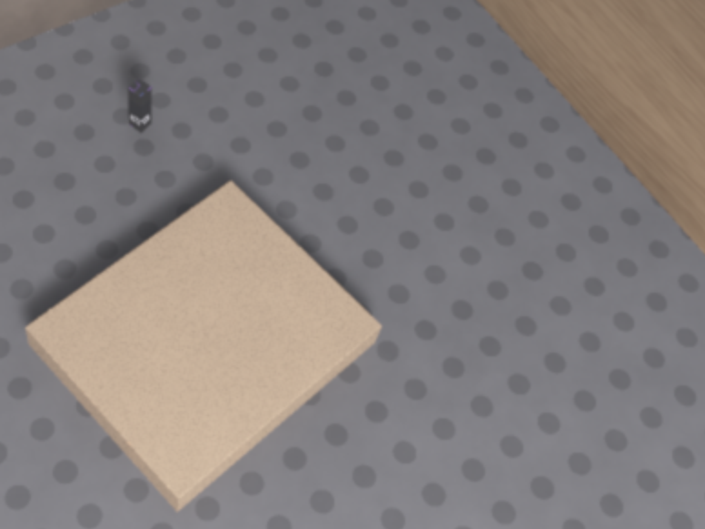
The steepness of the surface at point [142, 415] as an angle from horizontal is 0°.
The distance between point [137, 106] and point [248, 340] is 280 mm.
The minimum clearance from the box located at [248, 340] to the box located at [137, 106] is 120 mm.
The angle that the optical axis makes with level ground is 59°.
